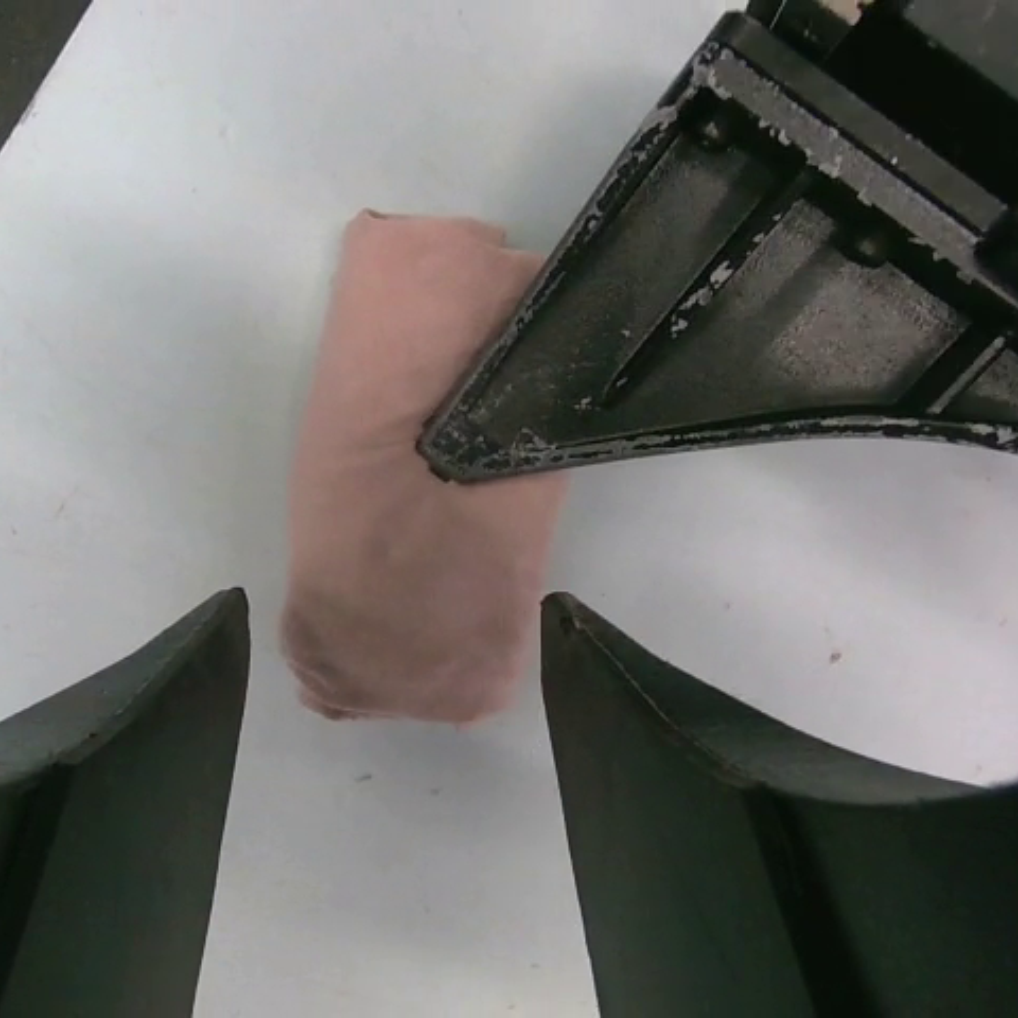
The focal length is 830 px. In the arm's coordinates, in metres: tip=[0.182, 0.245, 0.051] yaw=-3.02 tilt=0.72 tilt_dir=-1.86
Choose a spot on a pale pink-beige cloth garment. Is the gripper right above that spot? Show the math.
Pale pink-beige cloth garment: pixel (410, 620)
Where the gripper would land: (374, 590)
Error right in the picture ≈ 0.006 m
Error up in the picture ≈ -0.007 m
Picture right, in the arm's axes = (cos(yaw), sin(yaw)) = (cos(-3.02), sin(-3.02)) = (-0.993, -0.121)
Picture up, in the arm's axes = (-sin(yaw), cos(yaw)) = (0.121, -0.993)
Move = error right × picture right + error up × picture up = 0.006 × (-0.993, -0.121) + (-0.007) × (0.121, -0.993) = (-0.007, 0.006) m
New position = tip + move = (0.182, 0.245) + (-0.007, 0.006) = (0.175, 0.251) m
Distance to move = √((-0.007)² + 0.006²) = 0.009 m
Lined up (within 0.02 m)? 0.009 < 0.02, so yes
